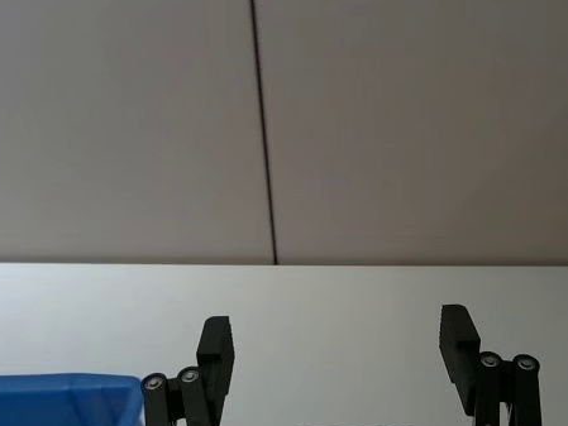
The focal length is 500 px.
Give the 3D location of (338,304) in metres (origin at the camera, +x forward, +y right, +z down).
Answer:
(0.507, 0.056, 0.093)

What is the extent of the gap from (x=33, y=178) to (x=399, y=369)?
42.2 centimetres

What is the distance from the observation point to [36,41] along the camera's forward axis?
0.460 m

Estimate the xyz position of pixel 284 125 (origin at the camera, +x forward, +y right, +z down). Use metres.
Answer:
(0.480, 0.001, -0.084)

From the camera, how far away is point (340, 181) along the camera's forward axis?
507mm

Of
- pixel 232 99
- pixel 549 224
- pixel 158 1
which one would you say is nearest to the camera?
pixel 158 1

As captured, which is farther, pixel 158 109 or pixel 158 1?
pixel 158 109

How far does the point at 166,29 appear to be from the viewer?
44.0 cm

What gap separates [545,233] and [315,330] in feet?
0.878

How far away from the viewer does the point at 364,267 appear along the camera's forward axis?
0.550m

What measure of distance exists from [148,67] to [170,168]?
0.349 ft

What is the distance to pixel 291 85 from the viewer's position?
17.94 inches

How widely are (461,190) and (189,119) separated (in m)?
0.280

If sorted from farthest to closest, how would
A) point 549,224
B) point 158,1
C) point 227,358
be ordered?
point 549,224, point 158,1, point 227,358

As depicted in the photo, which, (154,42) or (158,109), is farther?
(158,109)

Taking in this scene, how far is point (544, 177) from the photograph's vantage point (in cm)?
47.6

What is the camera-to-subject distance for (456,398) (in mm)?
405

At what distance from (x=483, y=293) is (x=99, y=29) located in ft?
1.473

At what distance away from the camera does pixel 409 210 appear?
0.517 m

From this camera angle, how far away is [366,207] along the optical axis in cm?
52.2

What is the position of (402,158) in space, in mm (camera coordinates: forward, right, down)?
(484, 118, -54)

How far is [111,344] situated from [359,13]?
1.232 ft
